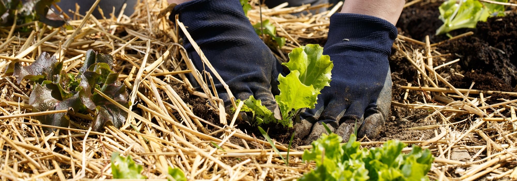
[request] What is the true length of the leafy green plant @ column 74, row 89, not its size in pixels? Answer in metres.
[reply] 0.158
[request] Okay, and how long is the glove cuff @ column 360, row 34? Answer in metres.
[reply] 0.100
